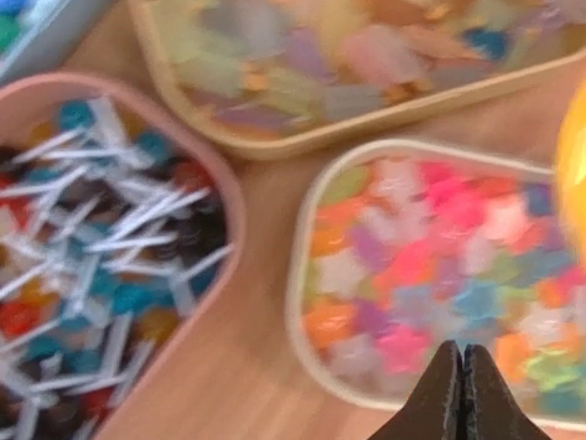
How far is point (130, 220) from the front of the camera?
31.9cm

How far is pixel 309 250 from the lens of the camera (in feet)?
1.061

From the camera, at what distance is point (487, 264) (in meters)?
0.325

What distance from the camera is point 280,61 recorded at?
1.091ft

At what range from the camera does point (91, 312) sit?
322mm

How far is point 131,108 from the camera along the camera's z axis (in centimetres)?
32.6

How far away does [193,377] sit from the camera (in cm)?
34.0

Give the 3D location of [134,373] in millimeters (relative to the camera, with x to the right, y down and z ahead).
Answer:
(-56, 57, 312)

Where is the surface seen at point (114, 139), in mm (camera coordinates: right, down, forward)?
(-64, -30, 325)

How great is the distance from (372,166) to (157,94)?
0.092m

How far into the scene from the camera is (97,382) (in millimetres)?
313

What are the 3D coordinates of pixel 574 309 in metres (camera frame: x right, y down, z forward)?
(0.118, 0.037, 0.322)

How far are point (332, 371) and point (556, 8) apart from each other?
0.182 m

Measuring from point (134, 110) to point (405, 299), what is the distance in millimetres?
127

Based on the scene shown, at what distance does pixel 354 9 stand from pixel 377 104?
4.0 centimetres

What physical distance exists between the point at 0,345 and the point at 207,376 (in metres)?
0.076

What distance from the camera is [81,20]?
0.331 m
